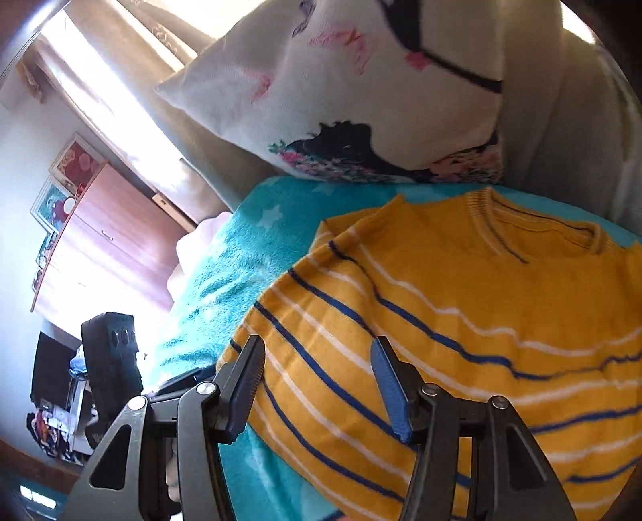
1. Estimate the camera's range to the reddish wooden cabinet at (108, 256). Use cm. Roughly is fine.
118 centimeters
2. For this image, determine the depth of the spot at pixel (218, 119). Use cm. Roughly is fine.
23 centimeters
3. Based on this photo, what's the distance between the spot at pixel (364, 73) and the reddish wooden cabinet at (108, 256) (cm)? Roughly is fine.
177 centimeters
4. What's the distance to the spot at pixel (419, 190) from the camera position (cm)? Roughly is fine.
25 centimeters
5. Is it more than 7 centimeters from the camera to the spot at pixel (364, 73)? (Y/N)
Y
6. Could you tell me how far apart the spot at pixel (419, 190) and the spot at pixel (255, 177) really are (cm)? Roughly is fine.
36 centimeters
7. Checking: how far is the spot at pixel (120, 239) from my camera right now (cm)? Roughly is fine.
123 centimeters
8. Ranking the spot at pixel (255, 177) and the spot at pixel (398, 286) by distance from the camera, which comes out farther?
the spot at pixel (255, 177)
